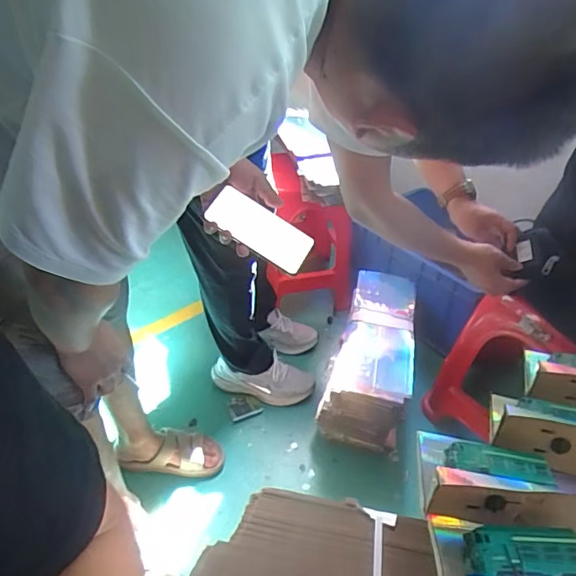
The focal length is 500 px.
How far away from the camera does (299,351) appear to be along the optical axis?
1.593m

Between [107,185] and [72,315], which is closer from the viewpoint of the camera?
[107,185]

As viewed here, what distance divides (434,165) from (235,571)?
900mm

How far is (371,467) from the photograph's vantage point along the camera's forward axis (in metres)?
1.280

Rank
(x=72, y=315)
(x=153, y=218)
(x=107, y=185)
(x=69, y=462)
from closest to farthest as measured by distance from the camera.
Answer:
1. (x=69, y=462)
2. (x=107, y=185)
3. (x=153, y=218)
4. (x=72, y=315)

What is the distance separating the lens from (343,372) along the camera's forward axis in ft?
4.215

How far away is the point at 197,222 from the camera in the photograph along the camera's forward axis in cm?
112.2

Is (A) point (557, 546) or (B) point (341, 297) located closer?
(A) point (557, 546)

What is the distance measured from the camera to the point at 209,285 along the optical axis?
1.241 m

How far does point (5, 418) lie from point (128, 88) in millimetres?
227

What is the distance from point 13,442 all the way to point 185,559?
37.22 inches

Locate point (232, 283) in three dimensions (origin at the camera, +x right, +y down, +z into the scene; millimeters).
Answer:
(-137, -11, 1221)

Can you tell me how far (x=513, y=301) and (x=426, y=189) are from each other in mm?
783

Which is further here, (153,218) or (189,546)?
(189,546)

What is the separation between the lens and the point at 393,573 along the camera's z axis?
926 mm

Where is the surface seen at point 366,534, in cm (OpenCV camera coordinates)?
(15.3, 48.1, 97.5)

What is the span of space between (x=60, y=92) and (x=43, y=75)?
17 mm

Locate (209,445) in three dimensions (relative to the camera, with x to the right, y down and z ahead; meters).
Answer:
(-0.199, 0.400, 1.268)

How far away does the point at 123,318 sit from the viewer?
1.031m

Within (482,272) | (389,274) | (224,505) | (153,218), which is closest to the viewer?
(153,218)

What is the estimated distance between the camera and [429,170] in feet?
3.630

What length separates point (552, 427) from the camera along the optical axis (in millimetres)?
485

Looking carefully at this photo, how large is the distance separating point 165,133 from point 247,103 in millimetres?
63
